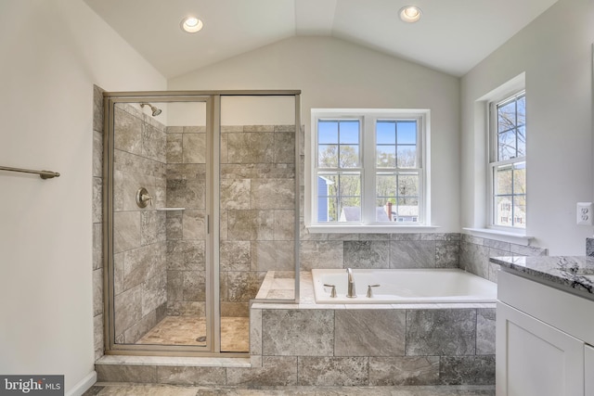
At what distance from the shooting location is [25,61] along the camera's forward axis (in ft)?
4.64

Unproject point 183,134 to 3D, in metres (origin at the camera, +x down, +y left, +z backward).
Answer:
(-0.53, 0.95, -2.43)

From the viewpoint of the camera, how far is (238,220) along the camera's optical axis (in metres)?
2.27

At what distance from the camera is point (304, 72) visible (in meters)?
2.80

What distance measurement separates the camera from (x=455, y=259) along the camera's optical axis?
9.28 ft

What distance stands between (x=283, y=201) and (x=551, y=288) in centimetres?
162

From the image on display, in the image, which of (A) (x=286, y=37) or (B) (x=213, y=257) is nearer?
(B) (x=213, y=257)

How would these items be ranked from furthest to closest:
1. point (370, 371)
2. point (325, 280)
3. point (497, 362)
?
point (325, 280) → point (370, 371) → point (497, 362)

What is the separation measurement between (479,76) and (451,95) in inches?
12.0

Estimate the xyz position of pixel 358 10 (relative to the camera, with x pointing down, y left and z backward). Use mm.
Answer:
(-1502, -495, -2314)

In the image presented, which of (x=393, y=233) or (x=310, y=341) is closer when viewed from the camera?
(x=310, y=341)

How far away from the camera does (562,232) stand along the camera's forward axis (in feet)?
5.76

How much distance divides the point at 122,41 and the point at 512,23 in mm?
2856

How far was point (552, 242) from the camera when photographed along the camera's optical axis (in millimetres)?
1827

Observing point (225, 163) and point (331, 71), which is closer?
point (225, 163)

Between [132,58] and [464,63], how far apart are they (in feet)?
9.33

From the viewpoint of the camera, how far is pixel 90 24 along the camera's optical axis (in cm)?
187

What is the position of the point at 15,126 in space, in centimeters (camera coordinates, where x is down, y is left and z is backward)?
(-34, 133, -137)

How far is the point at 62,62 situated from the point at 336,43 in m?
2.20

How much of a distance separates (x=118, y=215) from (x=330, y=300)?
1624mm

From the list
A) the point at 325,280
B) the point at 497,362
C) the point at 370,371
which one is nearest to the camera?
the point at 497,362

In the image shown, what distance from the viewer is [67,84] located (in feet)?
5.50

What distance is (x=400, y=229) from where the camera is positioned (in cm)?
279
